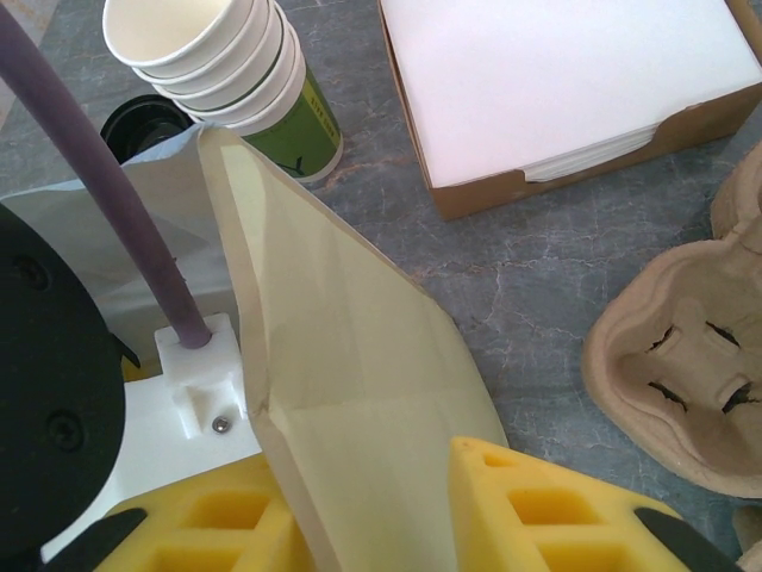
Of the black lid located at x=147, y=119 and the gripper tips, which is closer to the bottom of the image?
the gripper tips

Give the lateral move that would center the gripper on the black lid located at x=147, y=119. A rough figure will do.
8 in left

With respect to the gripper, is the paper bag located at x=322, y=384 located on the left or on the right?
left

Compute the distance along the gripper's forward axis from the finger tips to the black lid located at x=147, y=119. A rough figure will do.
13 in

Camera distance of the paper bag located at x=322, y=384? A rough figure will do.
3 in

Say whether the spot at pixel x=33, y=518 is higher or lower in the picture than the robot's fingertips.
lower

